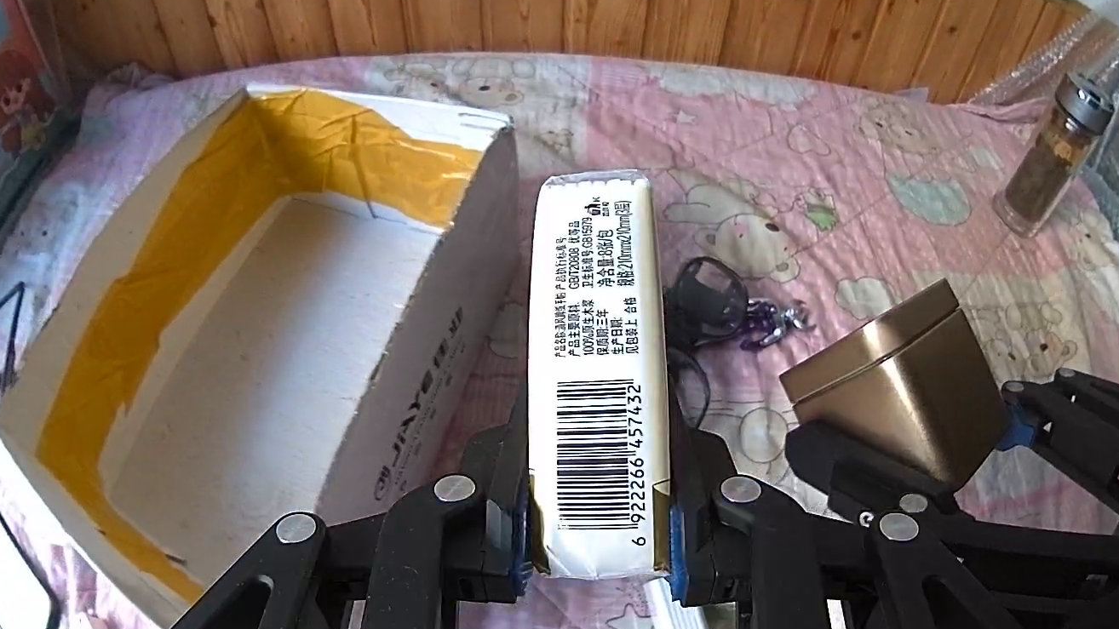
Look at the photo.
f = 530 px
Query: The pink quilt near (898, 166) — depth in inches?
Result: 19.1
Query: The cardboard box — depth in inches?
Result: 12.8
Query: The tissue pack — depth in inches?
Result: 3.4
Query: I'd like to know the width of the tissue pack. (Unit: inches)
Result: 0.9
